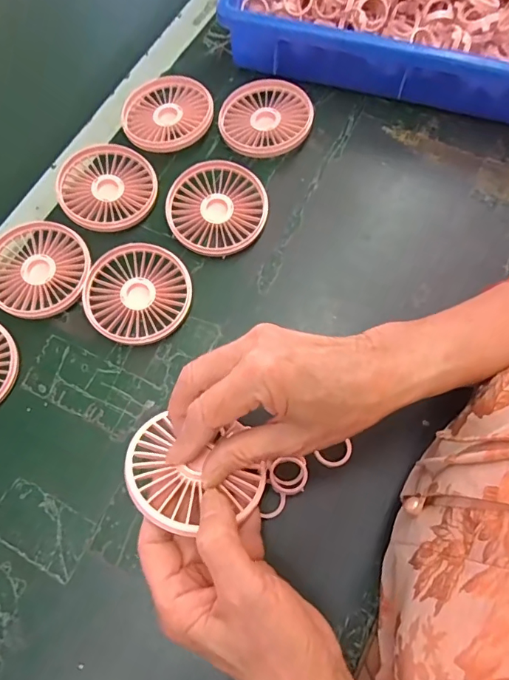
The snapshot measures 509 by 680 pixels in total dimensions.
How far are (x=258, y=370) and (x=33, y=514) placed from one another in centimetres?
21.9

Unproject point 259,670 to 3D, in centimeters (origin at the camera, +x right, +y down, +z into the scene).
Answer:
(0.2, 16.0, 21.8)

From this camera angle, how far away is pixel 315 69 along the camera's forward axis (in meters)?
0.467

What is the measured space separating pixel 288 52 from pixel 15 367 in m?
0.376

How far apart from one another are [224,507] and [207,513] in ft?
0.033

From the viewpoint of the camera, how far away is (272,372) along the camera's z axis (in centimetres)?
24.2

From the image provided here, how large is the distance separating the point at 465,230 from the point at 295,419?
0.275 meters

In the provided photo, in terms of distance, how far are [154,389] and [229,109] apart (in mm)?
282

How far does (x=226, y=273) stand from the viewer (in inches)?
16.13

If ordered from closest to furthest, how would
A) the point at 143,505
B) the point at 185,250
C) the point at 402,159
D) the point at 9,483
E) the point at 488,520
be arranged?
the point at 488,520
the point at 143,505
the point at 9,483
the point at 185,250
the point at 402,159

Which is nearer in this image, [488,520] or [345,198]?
[488,520]

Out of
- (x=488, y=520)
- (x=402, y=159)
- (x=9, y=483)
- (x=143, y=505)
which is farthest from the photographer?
(x=402, y=159)

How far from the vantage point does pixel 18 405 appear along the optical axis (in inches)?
14.22

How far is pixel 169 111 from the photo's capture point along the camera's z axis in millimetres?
462

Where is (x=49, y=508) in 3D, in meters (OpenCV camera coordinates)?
(-0.152, 0.125, 0.334)

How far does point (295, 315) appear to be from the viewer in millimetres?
398

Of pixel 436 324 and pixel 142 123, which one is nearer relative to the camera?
pixel 436 324

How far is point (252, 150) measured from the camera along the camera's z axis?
0.439 m

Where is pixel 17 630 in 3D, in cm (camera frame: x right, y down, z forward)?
(-16.2, 19.9, 30.2)

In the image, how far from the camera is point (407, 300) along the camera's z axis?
40.2cm

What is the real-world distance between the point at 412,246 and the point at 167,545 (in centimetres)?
31.7

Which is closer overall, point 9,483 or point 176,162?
point 9,483

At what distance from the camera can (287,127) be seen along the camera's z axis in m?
0.454
